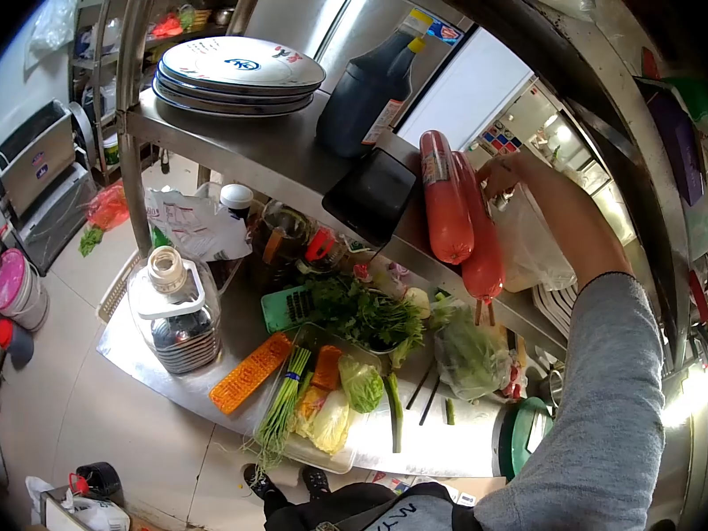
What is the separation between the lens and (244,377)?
516 mm

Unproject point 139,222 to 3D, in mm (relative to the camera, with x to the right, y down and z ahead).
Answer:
(-421, -91, 411)

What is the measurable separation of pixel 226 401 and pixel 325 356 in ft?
0.85

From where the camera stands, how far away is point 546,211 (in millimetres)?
272

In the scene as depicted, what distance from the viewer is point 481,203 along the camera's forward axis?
37.5 centimetres

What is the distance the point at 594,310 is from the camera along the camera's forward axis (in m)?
0.15

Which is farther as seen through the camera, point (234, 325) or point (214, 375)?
point (234, 325)

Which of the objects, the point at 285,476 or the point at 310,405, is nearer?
the point at 310,405

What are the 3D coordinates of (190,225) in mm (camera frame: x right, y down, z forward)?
(-283, -72, 409)

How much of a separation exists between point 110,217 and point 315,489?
1979 mm

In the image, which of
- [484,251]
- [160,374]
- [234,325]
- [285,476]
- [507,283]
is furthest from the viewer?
[285,476]

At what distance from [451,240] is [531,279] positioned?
0.18 m

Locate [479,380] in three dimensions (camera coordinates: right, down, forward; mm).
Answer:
(398, 359, 743)

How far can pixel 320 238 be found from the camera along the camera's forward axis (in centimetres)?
60.9

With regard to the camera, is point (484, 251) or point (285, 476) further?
point (285, 476)

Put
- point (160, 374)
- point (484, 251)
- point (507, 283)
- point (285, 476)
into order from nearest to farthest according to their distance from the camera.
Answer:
point (484, 251) → point (507, 283) → point (160, 374) → point (285, 476)

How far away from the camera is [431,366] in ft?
2.55

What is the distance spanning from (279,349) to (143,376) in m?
0.34

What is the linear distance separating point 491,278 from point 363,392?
0.39 m

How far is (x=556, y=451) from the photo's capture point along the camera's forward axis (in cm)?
11.1

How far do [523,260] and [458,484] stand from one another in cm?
194.6

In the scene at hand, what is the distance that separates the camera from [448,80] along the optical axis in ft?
3.96

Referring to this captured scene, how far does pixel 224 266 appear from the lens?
2.000 ft
